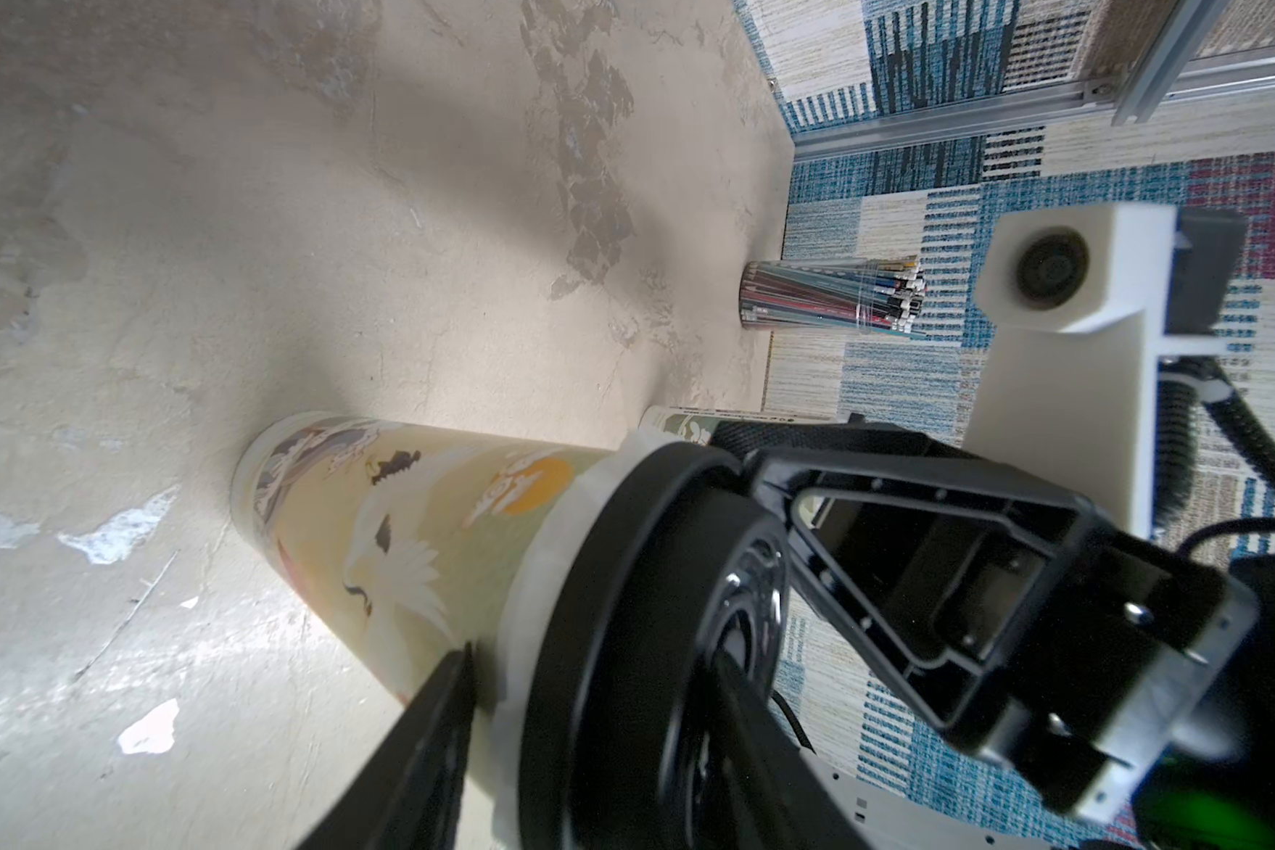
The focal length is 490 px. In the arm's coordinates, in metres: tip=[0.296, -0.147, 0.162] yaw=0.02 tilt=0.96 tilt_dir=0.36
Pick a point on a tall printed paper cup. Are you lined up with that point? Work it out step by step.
Tall printed paper cup: pixel (392, 518)
Where the gripper would land if lowered straight down: (266, 497)
Error right in the image ≈ -0.010 m, ignoring height (the point only appears right of the landing spot because of the viewpoint)
Error up in the image ≈ 0.021 m, ignoring height (the point only appears below the landing spot because of the viewpoint)
Image right, in the arm's axes = (cos(yaw), sin(yaw)) = (cos(0.02), sin(0.02)) = (1.000, 0.020)
Image up, in the arm's axes = (-sin(yaw), cos(yaw)) = (-0.020, 1.000)
Move = error right × image right + error up × image up = -0.010 × (1.000, 0.020) + 0.021 × (-0.020, 1.000) = (-0.010, 0.021) m
New position = tip + move = (0.296, -0.147) + (-0.010, 0.021) = (0.286, -0.126) m
Length of the move = √((-0.010)² + 0.021²) = 0.023 m
Lined up (within 0.02 m)? 0.023 ≥ 0.02, so no
